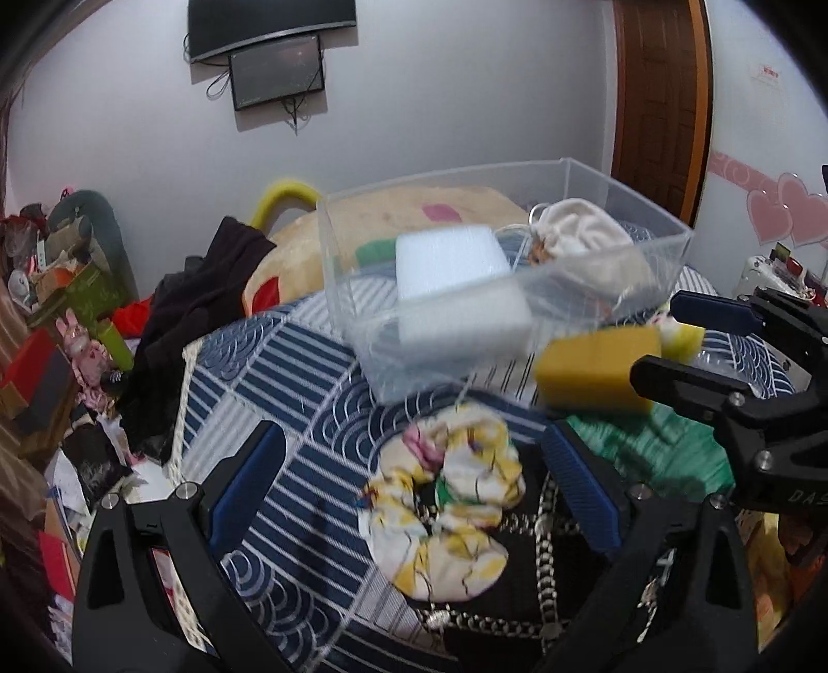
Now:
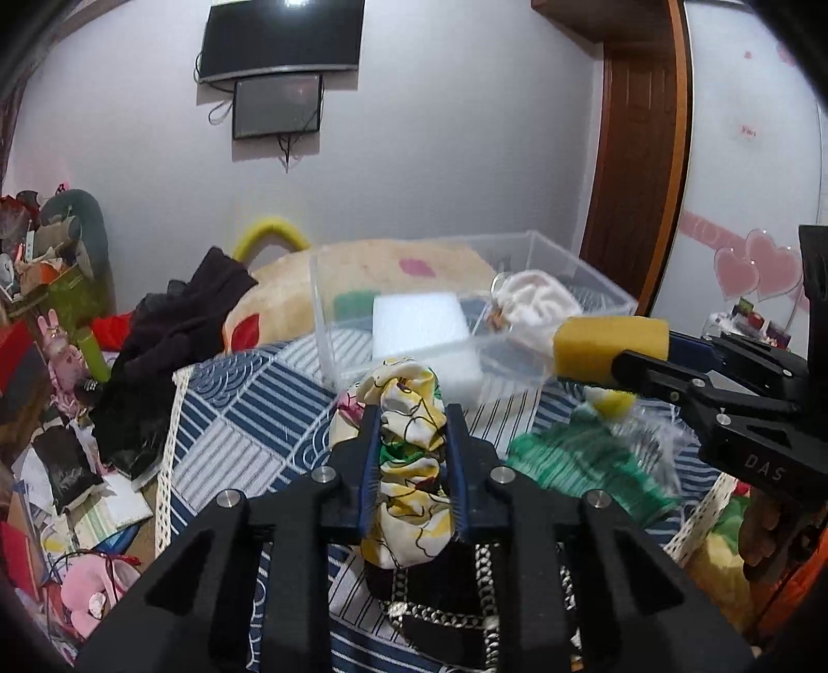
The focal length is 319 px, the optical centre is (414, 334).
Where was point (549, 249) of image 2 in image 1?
[589, 176]
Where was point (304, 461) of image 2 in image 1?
[324, 436]
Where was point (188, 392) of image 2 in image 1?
[195, 368]
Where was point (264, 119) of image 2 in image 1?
[265, 86]
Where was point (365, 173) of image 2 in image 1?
[378, 126]
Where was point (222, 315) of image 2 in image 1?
[241, 283]
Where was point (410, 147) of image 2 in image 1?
[422, 96]
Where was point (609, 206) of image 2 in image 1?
[634, 146]
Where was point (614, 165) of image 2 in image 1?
[635, 105]
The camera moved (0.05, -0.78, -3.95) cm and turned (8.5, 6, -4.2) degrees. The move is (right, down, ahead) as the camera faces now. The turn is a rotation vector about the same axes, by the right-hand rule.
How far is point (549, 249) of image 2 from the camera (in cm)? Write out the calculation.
In image 1: (589, 176)
Lens distortion: too large to triangulate
Depth by eye ≈ 31.7 cm
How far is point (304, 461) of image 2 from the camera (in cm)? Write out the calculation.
In image 1: (324, 436)
Lens distortion: too large to triangulate
Depth by eye ≈ 19.3 cm
